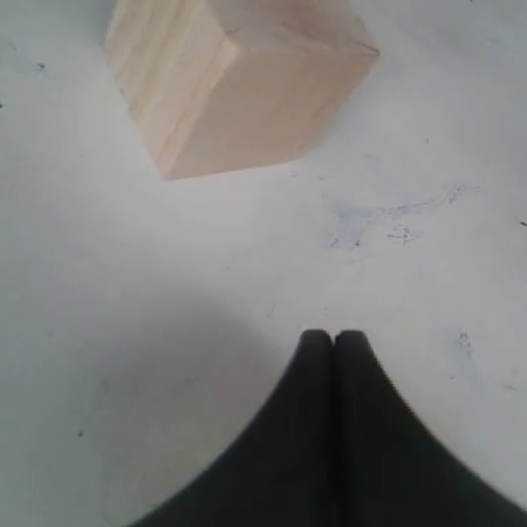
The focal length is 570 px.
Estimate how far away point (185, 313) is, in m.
0.18
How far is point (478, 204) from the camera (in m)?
0.28
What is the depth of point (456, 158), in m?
0.29
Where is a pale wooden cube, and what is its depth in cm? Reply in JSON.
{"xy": [237, 59], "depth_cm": 15.7}
